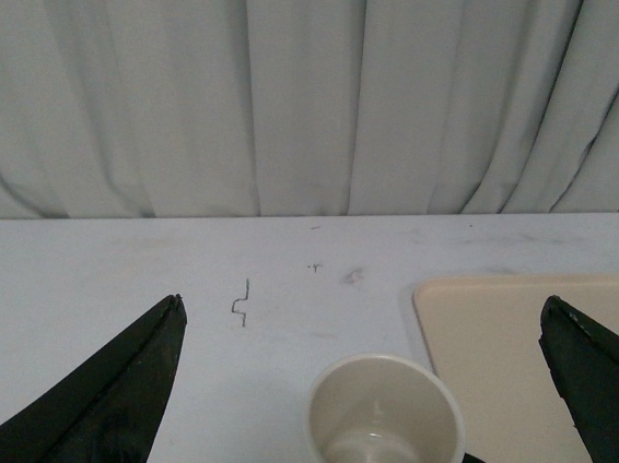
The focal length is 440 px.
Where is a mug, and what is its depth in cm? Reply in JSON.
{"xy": [383, 410], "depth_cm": 32.9}
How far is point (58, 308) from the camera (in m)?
0.45
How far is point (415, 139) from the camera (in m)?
0.53
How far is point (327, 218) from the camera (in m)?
0.60
